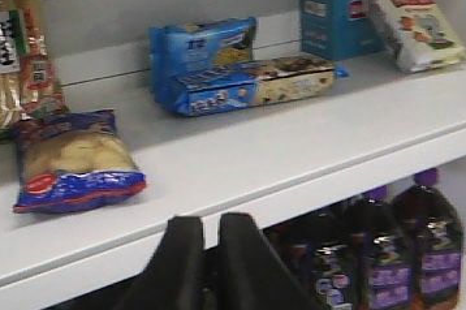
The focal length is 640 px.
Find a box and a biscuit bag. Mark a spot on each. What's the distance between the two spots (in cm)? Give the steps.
Box: at (335, 28), depth ≈ 93.7 cm
Biscuit bag: at (78, 167), depth ≈ 58.9 cm
Gap in the image plane ≈ 34.8 cm
Depth gap = 93.7 - 58.9 = 34.8 cm
Distance = √(gap in the image plane² + depth gap²) = √(34.8² + 34.8²) = 49.2 cm
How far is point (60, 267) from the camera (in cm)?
50.9
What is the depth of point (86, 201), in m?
0.568
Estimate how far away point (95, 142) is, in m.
0.632
